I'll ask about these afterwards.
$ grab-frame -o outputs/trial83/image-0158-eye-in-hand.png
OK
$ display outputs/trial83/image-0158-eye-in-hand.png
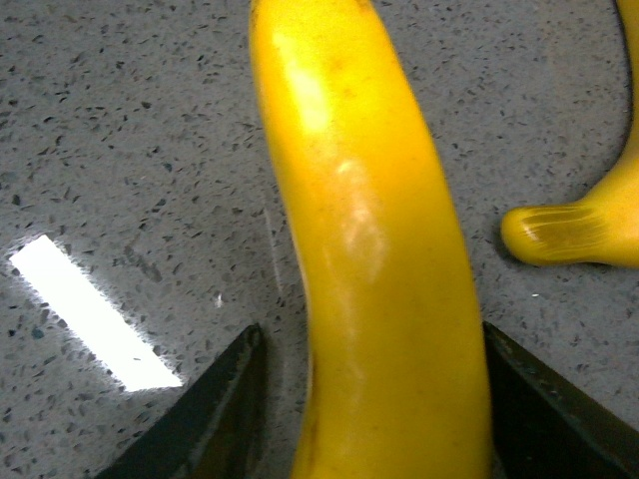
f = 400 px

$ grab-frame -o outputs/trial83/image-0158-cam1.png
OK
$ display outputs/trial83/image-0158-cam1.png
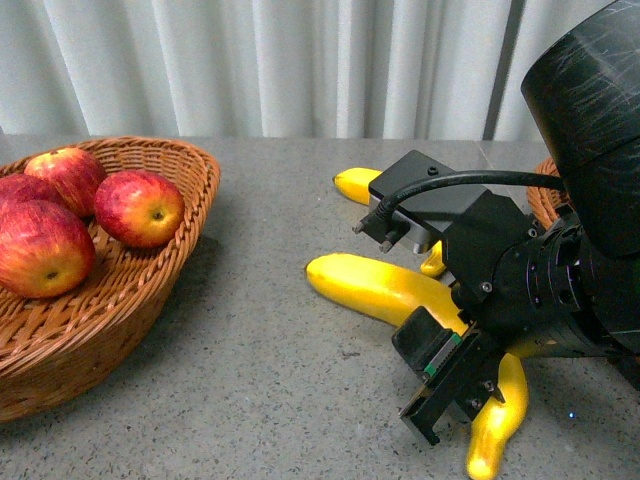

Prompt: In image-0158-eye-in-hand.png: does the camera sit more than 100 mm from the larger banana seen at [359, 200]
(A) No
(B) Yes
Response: (A) No

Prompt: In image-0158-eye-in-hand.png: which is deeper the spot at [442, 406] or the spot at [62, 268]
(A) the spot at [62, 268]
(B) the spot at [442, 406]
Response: (A) the spot at [62, 268]

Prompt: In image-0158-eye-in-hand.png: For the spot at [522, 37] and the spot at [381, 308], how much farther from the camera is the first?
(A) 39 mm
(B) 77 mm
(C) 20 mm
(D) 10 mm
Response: (B) 77 mm

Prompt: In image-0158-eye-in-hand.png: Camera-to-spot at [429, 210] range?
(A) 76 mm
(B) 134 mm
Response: (A) 76 mm

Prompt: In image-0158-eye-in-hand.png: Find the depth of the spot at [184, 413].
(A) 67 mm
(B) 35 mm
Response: (A) 67 mm

